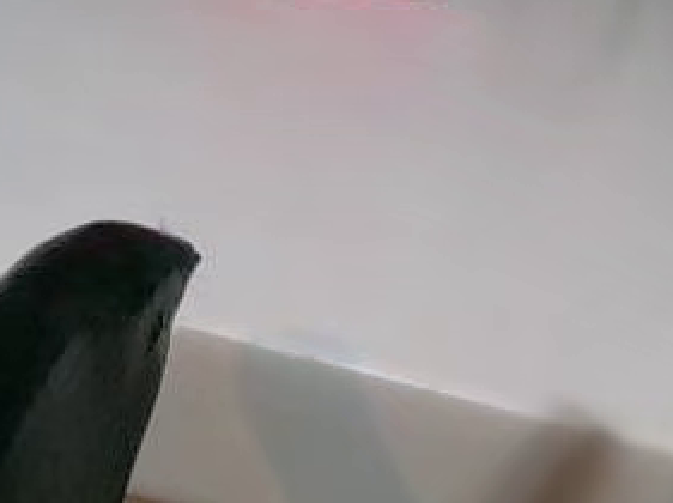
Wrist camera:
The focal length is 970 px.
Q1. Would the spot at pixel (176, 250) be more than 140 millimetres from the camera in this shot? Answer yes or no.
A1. No

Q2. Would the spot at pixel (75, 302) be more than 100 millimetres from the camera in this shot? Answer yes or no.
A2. No

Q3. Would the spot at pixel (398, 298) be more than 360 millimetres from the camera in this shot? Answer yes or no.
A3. No

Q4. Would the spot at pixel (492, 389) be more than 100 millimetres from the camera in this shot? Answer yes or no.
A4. Yes

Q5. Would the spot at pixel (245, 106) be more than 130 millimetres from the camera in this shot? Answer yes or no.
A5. Yes

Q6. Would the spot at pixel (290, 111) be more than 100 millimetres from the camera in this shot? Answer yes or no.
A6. Yes

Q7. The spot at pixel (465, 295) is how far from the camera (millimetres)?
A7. 176

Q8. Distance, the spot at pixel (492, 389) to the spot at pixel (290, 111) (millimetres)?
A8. 87

